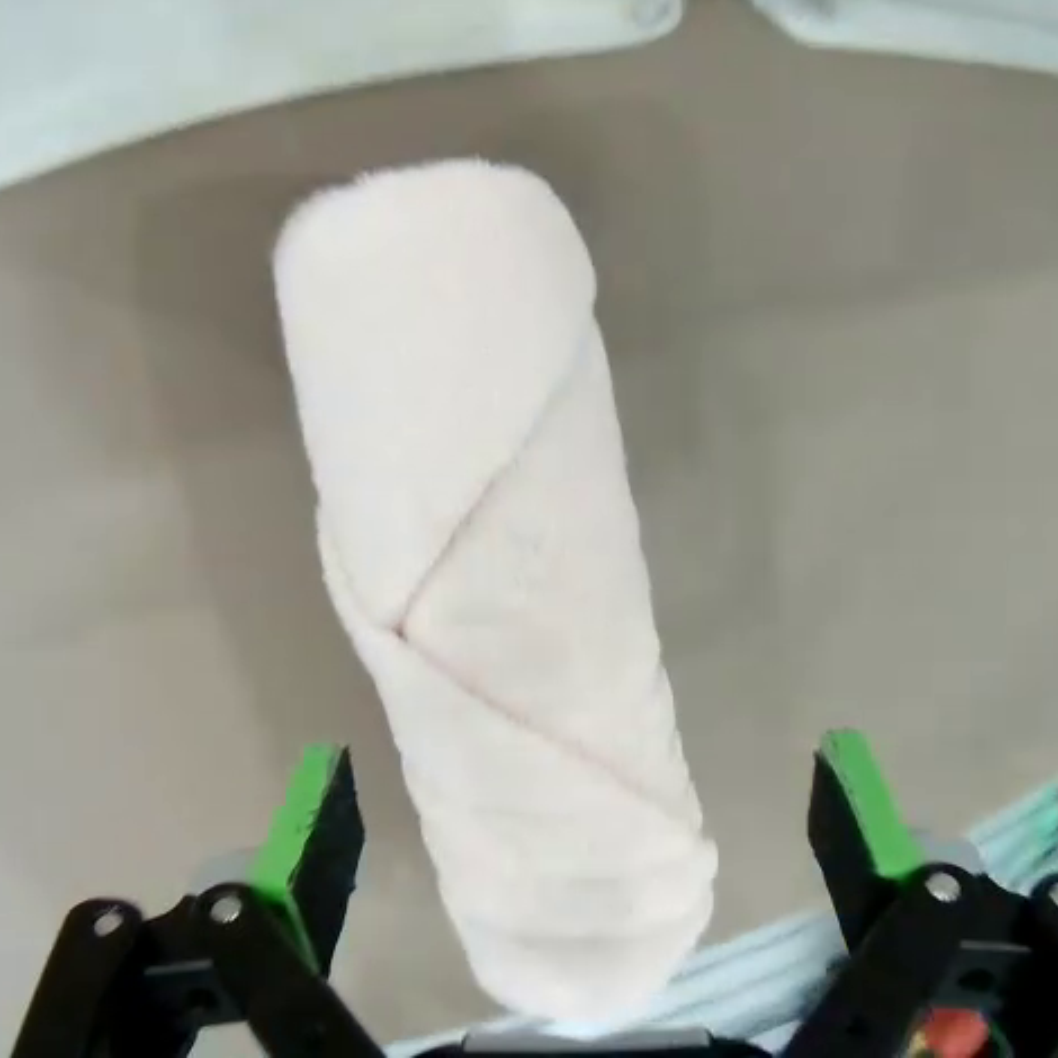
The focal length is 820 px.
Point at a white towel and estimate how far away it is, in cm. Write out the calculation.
Location: (487, 575)
Edge pixels: (347, 626), (643, 564)
Apparent size = √((643 - 347)² + (626 - 564)²) = 302 px
Actual size ≈ 7.0 cm
Distance = focal length × actual size / apparent size = 820 × 7.0 / 302 = 19.0 cm
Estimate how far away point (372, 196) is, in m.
0.16
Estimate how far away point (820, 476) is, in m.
0.25
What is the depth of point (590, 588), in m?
0.18
